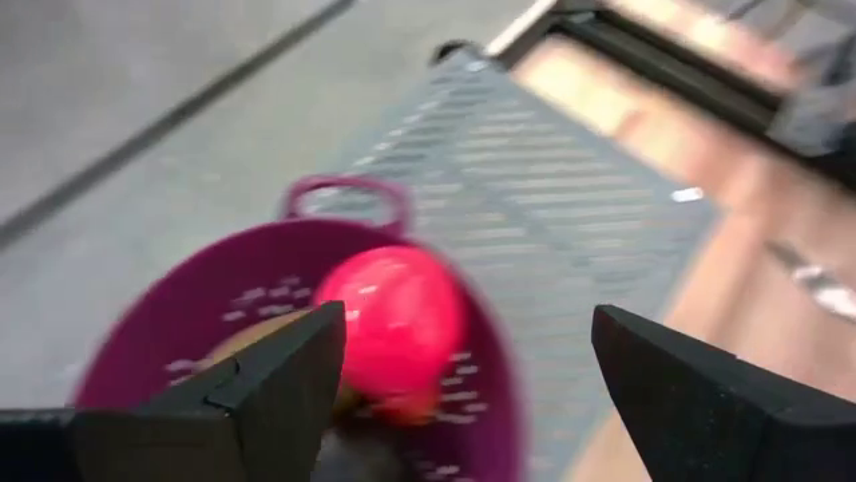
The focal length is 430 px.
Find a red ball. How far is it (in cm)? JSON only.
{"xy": [389, 322], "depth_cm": 14.5}
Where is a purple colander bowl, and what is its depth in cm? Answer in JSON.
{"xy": [159, 334], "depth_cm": 16.6}
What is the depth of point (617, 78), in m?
0.516
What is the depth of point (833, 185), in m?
0.463
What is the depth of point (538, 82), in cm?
50.4
